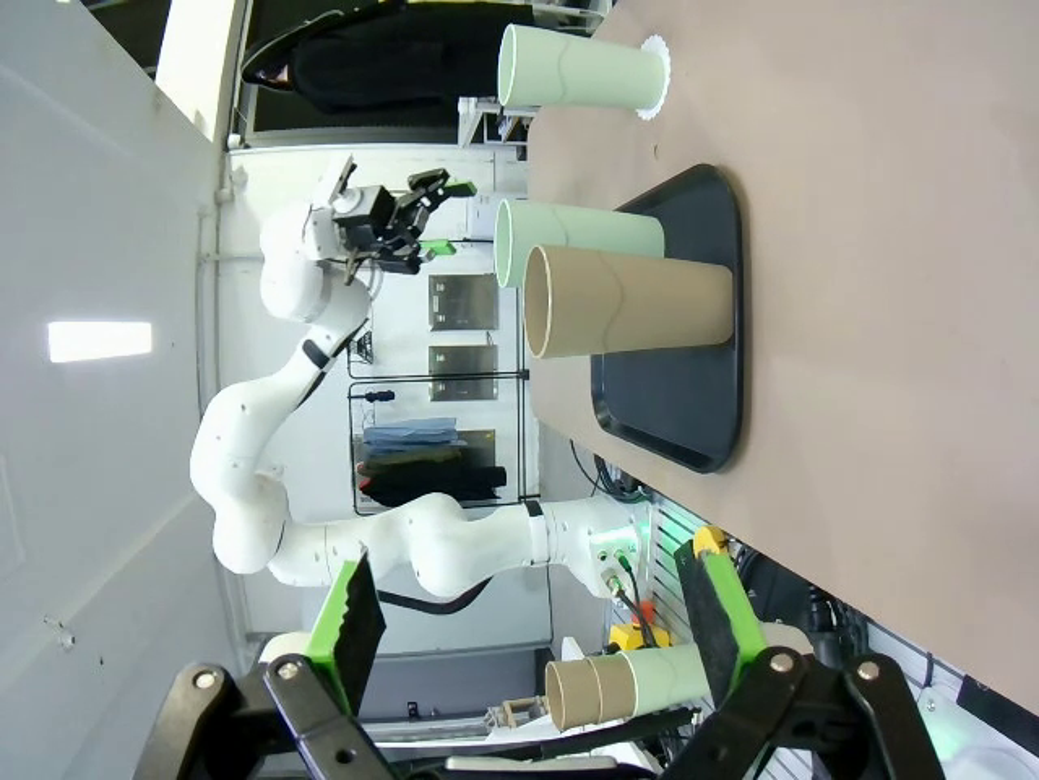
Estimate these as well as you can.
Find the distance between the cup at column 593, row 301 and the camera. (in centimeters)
40.2cm

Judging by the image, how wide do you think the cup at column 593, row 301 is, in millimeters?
71mm

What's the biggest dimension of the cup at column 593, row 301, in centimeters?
16.6cm

